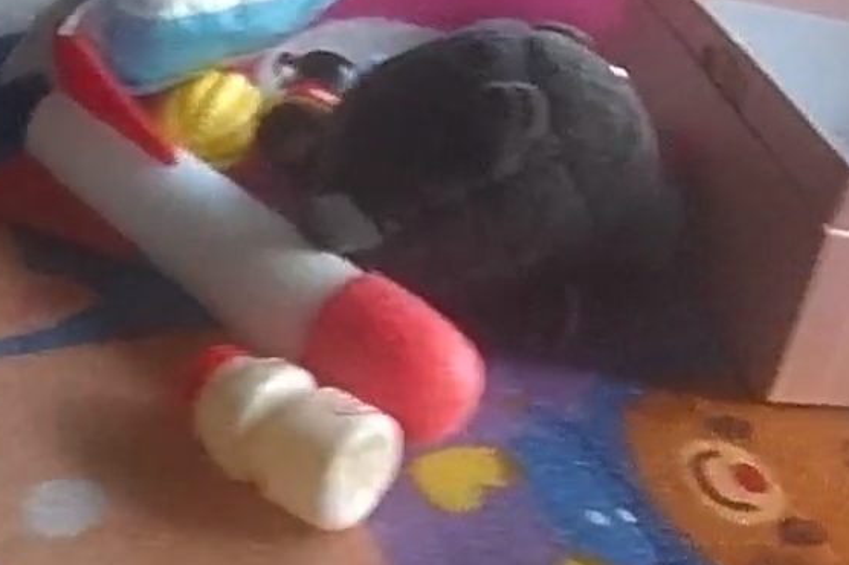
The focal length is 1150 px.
Prompt: If the black plush were moved to the other side of the small white bottle at <295, 434>, which way would it travel in the picture, left or right?
Response: left

Prompt: After a left-right flip of the image, is the small white bottle at <295, 434> to the right or left of the black plush?
Response: right

